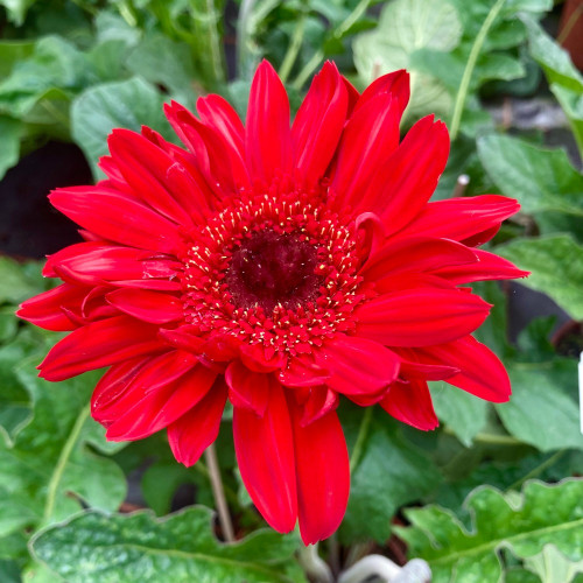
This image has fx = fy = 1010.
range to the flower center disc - 22.3 cm.
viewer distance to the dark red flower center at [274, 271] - 22.3 cm.
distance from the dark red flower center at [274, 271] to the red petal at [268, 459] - 5.2 cm.
